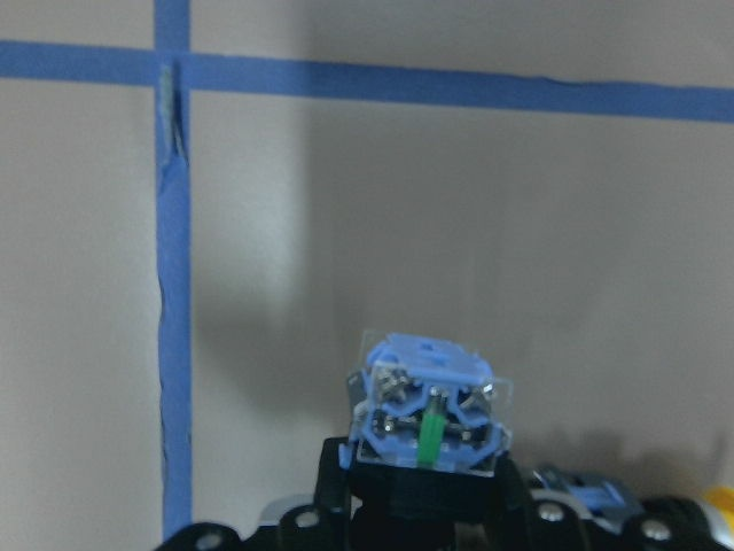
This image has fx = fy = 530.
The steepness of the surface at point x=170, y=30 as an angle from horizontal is 1 degree.
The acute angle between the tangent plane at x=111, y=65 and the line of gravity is 89 degrees.
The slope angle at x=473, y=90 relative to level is 0 degrees.
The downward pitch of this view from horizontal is 79 degrees.
